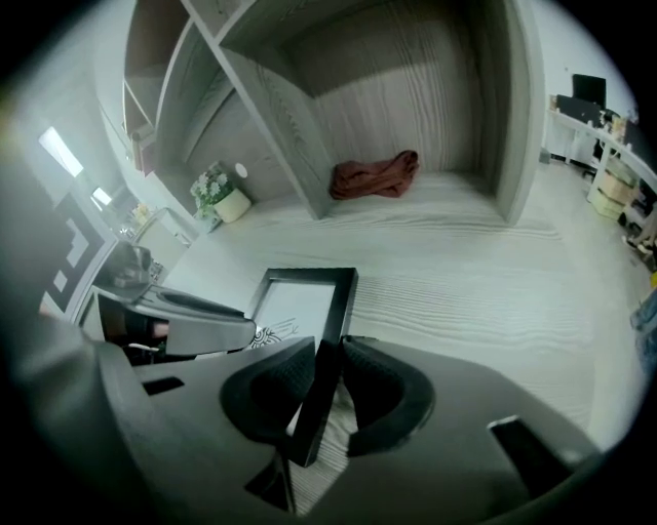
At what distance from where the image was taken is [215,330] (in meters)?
0.094

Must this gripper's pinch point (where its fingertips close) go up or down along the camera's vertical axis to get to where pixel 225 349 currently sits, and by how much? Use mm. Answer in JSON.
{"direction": "down", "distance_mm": 20}

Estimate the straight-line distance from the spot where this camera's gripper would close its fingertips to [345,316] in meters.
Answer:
0.026

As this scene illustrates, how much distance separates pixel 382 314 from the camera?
0.116 m

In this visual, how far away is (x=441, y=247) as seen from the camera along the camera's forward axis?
128 mm

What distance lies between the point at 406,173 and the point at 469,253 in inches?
5.58

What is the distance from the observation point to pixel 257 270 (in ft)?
0.733

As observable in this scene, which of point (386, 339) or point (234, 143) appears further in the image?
point (234, 143)

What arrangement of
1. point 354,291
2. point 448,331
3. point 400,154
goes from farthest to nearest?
point 400,154, point 354,291, point 448,331

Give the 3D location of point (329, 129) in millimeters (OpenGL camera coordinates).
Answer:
(0, 227, -225)

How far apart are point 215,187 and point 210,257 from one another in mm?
199

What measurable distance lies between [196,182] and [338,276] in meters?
0.506

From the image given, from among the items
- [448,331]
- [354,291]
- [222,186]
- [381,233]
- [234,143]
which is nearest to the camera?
[448,331]

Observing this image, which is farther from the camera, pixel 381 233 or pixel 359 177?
pixel 359 177

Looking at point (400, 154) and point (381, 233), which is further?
point (400, 154)

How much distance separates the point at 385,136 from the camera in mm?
204

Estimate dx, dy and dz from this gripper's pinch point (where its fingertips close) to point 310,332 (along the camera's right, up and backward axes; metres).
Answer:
(-0.009, -0.009, -0.016)

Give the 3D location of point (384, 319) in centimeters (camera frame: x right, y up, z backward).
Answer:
(4.3, -4.7, -11.2)

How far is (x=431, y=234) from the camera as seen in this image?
0.142 meters

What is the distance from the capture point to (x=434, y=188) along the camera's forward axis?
184 mm

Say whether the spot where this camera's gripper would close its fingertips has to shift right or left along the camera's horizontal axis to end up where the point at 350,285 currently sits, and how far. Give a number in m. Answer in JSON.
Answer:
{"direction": "right", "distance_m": 0.026}

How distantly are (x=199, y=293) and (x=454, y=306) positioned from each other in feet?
1.328

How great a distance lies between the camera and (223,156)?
1.195ft

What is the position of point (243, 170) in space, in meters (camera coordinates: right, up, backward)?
(-0.254, 0.264, -0.390)

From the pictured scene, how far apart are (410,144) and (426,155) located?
32mm

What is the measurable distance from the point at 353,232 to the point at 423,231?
0.266ft

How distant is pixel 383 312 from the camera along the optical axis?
0.381ft
